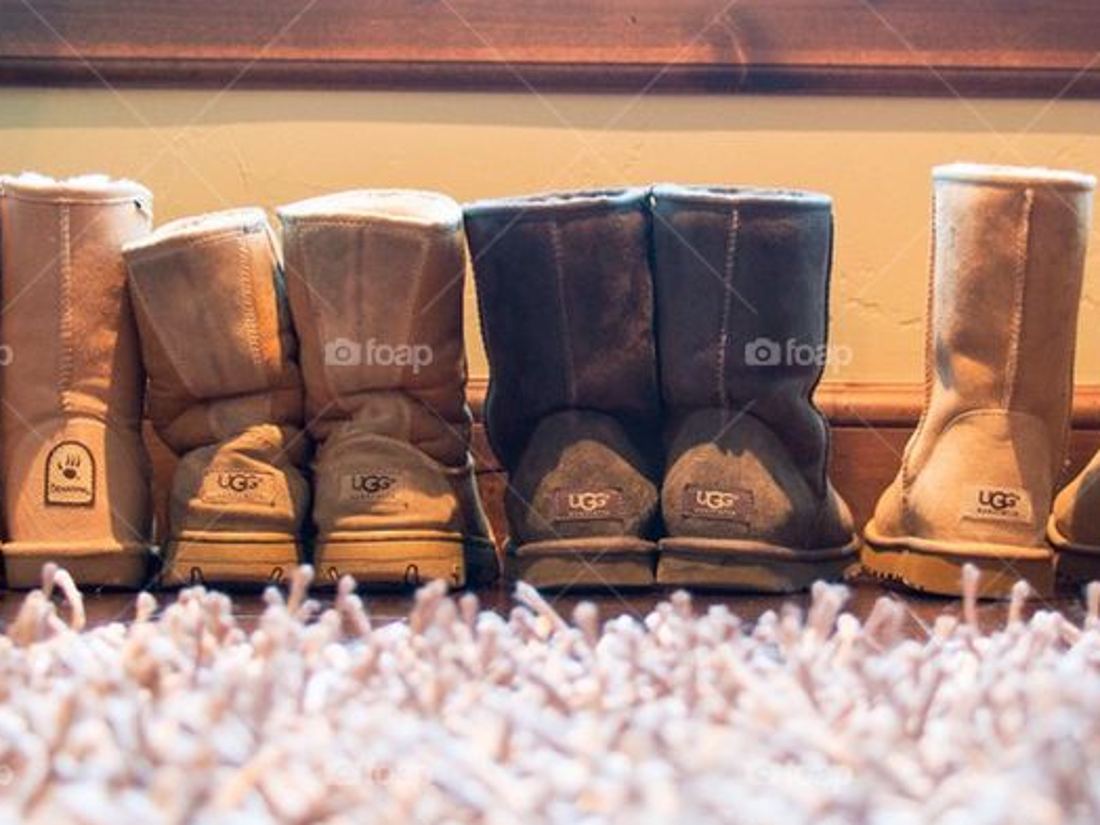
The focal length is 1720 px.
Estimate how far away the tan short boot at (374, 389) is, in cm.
123.6
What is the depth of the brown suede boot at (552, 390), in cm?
124.2
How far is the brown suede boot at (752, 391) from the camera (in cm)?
122.9
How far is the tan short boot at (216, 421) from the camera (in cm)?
123.7
